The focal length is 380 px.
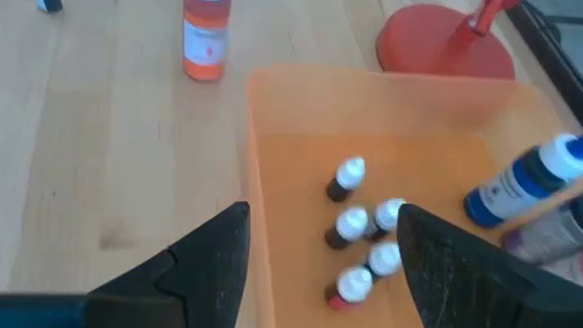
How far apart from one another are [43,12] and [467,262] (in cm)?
38.8

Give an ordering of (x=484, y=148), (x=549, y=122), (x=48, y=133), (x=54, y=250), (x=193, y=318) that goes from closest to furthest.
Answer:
1. (x=193, y=318)
2. (x=54, y=250)
3. (x=48, y=133)
4. (x=549, y=122)
5. (x=484, y=148)

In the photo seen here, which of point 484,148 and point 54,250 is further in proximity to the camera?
point 484,148

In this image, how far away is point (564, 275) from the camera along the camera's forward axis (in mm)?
263

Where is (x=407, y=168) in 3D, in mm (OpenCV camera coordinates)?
(101, 4, 329)

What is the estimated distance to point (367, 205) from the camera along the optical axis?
0.299 metres

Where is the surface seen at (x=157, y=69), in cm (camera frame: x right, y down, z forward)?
(-11.5, -8.2, 32.4)

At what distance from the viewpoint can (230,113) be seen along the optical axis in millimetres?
317

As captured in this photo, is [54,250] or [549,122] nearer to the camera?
[54,250]

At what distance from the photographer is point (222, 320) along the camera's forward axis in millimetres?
80

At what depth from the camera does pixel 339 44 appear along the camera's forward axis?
395 mm

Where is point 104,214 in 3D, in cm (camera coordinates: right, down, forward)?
(-12.3, 3.3, 24.7)

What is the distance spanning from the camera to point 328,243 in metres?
0.272

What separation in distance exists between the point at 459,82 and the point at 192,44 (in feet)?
0.705

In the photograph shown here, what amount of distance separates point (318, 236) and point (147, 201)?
12.2 cm

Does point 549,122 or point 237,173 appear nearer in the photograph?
point 237,173

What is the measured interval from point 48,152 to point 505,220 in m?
0.347

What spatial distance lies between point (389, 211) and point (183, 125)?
170 millimetres

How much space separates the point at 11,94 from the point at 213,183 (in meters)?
0.165

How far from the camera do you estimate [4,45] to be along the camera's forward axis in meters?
0.299

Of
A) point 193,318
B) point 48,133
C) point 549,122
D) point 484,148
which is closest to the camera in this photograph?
point 193,318

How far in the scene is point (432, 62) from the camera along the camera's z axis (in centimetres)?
37.1

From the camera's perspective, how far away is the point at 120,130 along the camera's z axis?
0.284 metres
